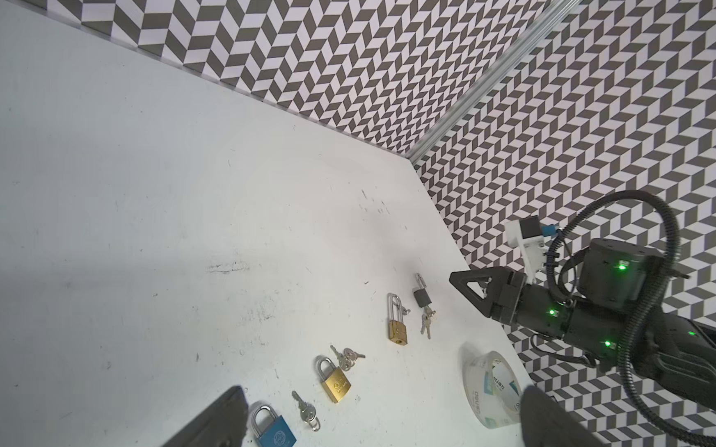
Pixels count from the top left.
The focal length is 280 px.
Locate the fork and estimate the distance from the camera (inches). I can't spot any fork.
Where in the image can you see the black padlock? (422, 298)
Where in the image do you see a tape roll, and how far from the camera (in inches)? (492, 393), 15.3 in
